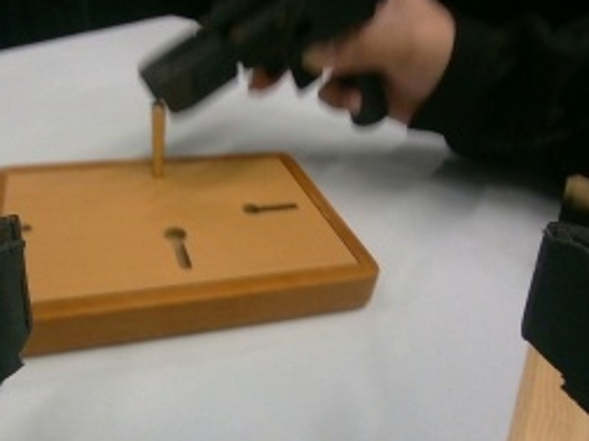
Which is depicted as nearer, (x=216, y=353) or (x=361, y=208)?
(x=216, y=353)

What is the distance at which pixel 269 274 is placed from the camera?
22.0cm

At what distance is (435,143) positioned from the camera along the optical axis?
1.380 ft

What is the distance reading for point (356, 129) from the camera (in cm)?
42.0

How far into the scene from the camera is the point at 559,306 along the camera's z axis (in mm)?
89

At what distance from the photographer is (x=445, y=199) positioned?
1.123 feet

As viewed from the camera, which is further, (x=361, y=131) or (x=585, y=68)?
(x=361, y=131)

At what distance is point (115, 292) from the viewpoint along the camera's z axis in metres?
0.192

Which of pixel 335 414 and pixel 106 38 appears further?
pixel 106 38

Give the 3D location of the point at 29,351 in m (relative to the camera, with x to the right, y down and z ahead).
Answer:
(-0.101, 0.050, 0.182)

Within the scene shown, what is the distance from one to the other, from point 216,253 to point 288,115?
0.748 ft

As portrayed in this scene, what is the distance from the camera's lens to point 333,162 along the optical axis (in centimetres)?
36.5

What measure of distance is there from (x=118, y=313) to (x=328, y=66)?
18.1cm

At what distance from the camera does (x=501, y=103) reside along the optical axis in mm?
313

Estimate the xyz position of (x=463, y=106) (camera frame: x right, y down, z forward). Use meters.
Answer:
(0.099, -0.068, 0.315)

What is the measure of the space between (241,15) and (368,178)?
0.137 m

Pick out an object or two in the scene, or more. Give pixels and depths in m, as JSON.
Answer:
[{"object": "peg", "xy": [157, 136], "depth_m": 0.261}, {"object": "board", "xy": [202, 229], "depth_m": 0.237}]
